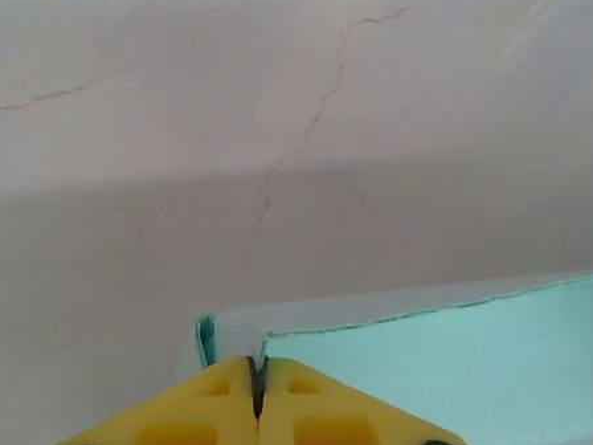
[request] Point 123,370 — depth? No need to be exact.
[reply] Roughly 20 cm.
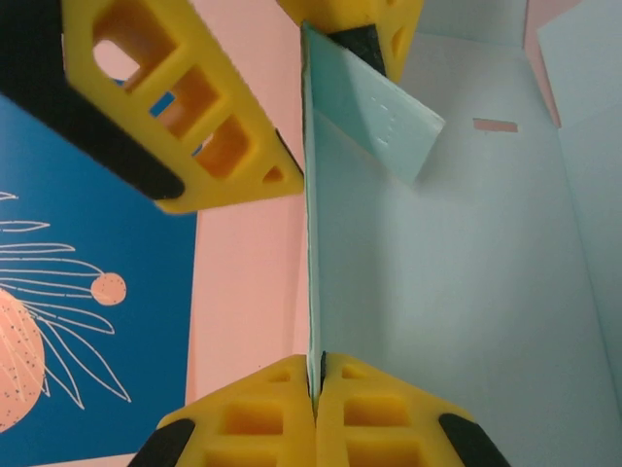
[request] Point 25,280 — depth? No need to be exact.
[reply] Roughly 39 cm.
